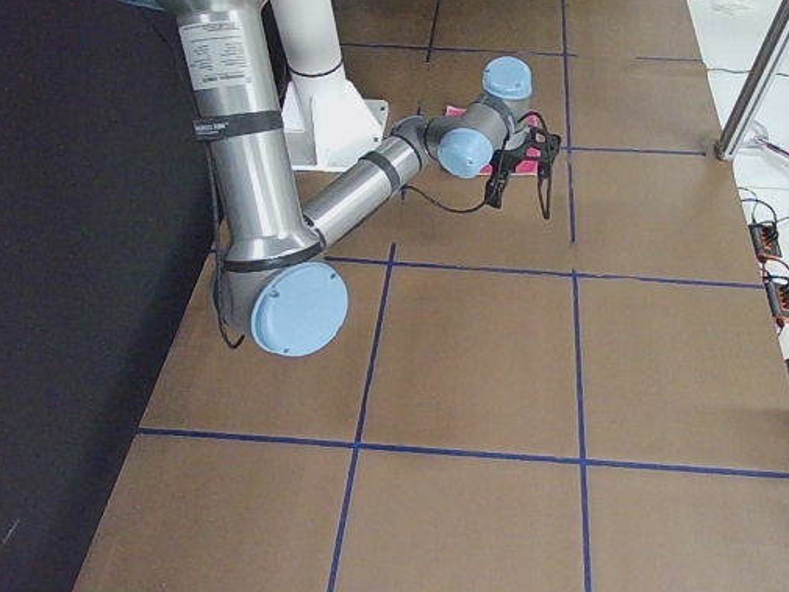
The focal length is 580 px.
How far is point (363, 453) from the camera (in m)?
1.02
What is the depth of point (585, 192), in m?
1.38
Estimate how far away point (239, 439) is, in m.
1.03
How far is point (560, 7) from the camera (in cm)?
185.6
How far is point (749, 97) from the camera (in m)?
1.29
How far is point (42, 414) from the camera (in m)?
0.92
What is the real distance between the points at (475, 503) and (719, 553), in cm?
39.6
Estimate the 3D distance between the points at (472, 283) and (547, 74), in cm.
76.3
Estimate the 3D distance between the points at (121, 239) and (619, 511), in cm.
101.6
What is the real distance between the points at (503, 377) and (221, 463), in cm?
52.6
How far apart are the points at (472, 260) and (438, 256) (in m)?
0.08
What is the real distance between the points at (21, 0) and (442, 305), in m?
0.81
